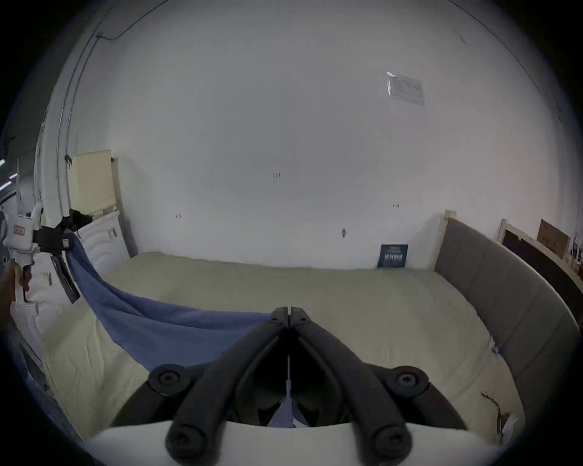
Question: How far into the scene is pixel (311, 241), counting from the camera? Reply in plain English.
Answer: From where the picture was taken, pixel (311, 241) is about 0.885 m away.

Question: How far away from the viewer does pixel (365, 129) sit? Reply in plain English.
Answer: The range from the camera to pixel (365, 129) is 0.669 m.

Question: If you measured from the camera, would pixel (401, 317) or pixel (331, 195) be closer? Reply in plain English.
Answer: Between pixel (401, 317) and pixel (331, 195), the one that comes first in depth is pixel (401, 317).

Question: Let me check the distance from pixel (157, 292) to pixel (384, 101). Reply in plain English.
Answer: Going straight from pixel (157, 292) to pixel (384, 101) covers 1.433 m.

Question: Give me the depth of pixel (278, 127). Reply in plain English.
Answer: The distance between the lens and pixel (278, 127) is 0.714 m.

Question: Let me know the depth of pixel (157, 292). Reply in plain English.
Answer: The range from the camera to pixel (157, 292) is 0.631 m.

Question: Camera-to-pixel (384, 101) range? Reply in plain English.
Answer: The image puts pixel (384, 101) at a depth of 0.597 m.

